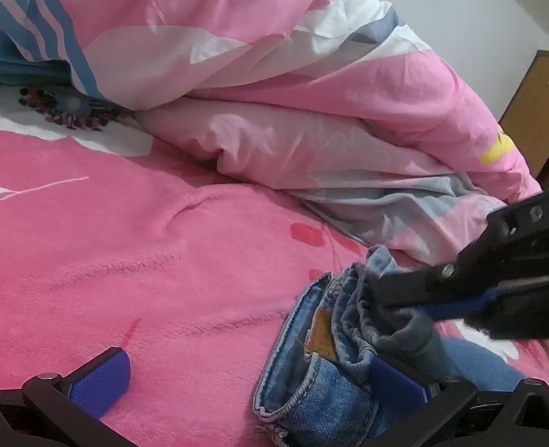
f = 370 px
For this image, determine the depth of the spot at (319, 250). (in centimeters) Depth: 38.2 cm.
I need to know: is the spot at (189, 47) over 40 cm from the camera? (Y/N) N
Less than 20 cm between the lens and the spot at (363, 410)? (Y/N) Y
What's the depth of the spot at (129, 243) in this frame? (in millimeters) I'd estimate 218 mm.
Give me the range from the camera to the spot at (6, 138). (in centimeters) 24.9 cm.
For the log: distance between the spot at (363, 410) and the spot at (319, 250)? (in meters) About 0.254 m.
